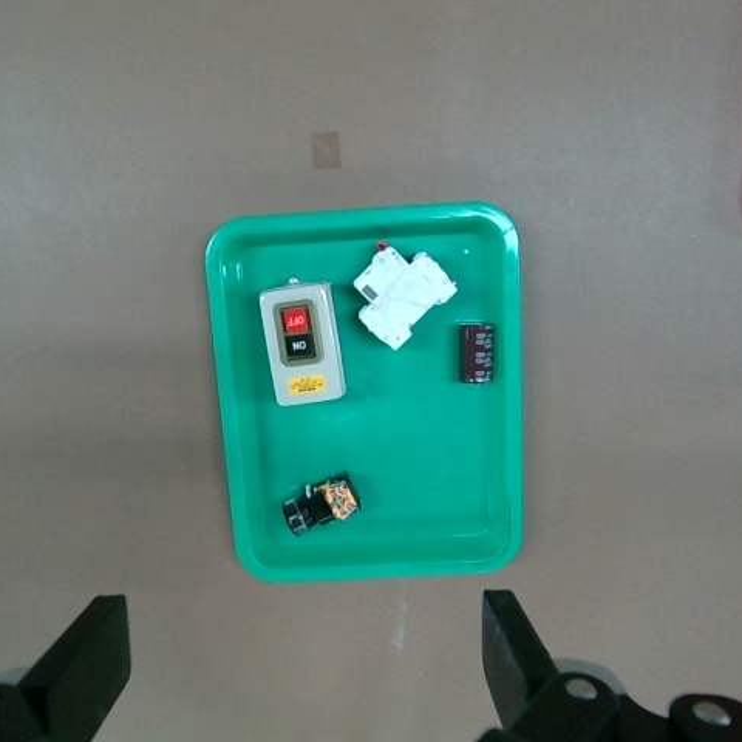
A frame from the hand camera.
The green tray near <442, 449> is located 40.3 centimeters from the end effector's fingertips.
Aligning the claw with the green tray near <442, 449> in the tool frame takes 9.9 centimeters to the right and 3.8 centimeters down.
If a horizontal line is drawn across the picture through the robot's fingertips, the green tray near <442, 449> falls above it.
